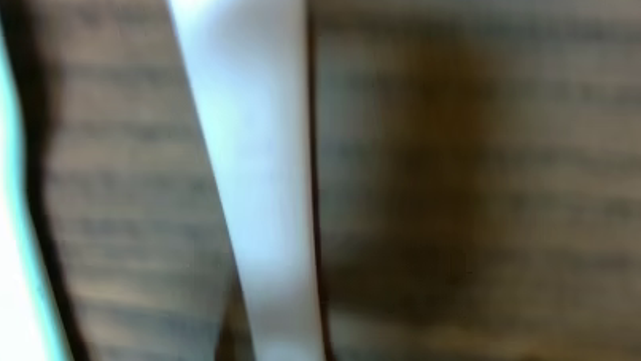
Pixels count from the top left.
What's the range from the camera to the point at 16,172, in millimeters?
Roughly 89mm from the viewpoint.
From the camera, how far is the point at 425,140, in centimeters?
Depth: 8.3cm.
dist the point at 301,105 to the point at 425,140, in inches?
Around 0.8in.
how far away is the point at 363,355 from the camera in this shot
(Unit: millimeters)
Roughly 92mm from the viewpoint.
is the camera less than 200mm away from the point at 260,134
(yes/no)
yes
